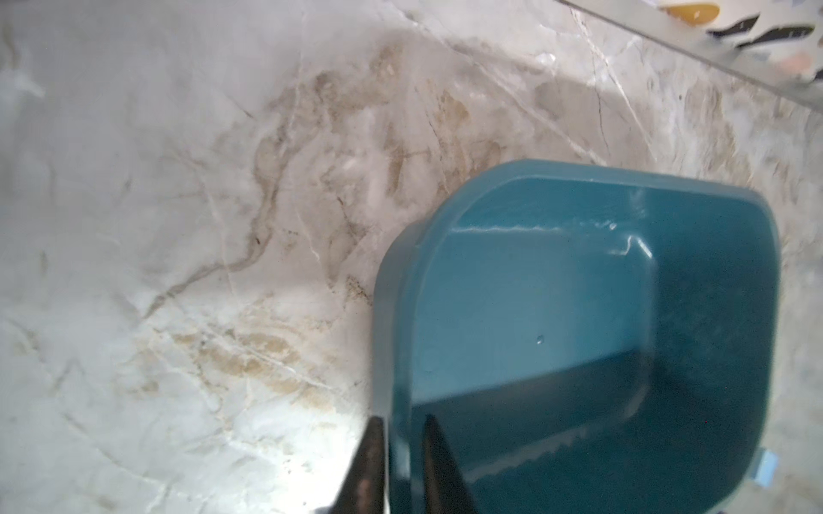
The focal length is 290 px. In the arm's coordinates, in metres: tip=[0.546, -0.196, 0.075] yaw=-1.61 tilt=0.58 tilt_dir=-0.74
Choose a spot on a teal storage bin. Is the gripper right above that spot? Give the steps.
Teal storage bin: at (575, 300)
Spot straight below the gripper: (367, 368)
Gap right in the picture ≈ 0.138 m
Gap up in the picture ≈ 0.023 m
Picture right, in the arm's axes = (cos(yaw), sin(yaw)) = (cos(-1.61), sin(-1.61)) = (-0.039, -0.999)
Picture up, in the arm's axes = (-sin(yaw), cos(yaw)) = (0.999, -0.039)
Move = gap right × picture right + gap up × picture up = 0.138 × (-0.039, -0.999) + 0.023 × (0.999, -0.039) = (0.018, -0.139) m
Target = tip + move = (0.546, -0.196) + (0.018, -0.139) = (0.564, -0.335) m
Length of the move = √(0.018² + (-0.139)²) = 0.140 m
Lined up (within 0.02 m)? 0.140 ≥ 0.02, so no
